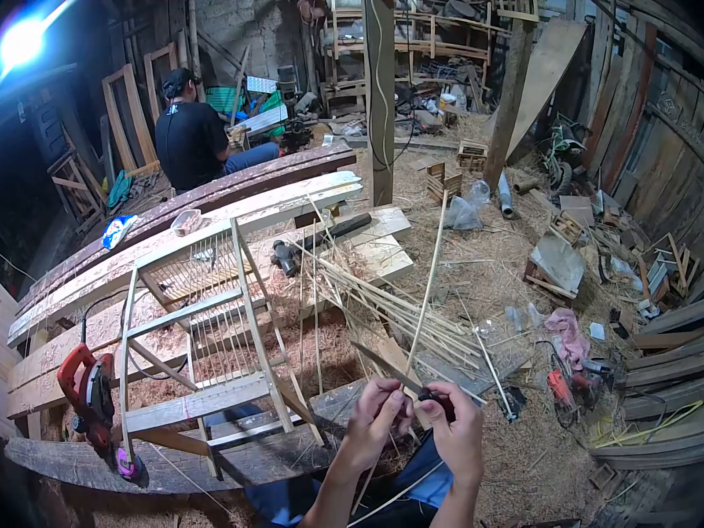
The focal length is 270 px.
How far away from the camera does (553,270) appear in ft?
3.464

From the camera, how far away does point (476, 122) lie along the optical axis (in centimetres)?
230.0

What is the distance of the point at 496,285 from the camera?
1220 millimetres

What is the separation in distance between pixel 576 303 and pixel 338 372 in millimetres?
1299

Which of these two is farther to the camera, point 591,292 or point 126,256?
point 591,292

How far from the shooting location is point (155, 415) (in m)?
0.202

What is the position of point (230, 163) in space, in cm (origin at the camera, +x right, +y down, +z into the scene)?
(-72.0, -59.6, 140.8)

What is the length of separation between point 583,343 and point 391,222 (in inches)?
46.70

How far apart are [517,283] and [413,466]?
3.656ft

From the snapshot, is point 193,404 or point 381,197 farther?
point 381,197

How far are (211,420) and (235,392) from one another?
12.40 inches

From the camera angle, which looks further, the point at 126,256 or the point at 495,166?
the point at 495,166

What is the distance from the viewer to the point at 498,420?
0.794 meters

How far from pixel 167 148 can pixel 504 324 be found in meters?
1.673

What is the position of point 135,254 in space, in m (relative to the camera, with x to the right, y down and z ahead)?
(-0.723, -0.035, 0.686)

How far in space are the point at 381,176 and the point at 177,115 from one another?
3.766 feet

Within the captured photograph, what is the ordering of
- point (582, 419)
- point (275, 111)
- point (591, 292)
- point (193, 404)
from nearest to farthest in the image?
1. point (193, 404)
2. point (582, 419)
3. point (591, 292)
4. point (275, 111)

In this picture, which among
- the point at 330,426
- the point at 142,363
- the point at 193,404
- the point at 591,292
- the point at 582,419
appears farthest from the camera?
the point at 591,292

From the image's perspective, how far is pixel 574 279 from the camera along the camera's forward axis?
101.2 cm

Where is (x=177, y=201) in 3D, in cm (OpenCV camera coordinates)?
(-66.1, -23.7, 84.9)

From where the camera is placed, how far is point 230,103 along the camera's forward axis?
265.8 centimetres

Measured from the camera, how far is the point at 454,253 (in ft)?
4.539

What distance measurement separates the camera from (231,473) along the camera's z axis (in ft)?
1.075
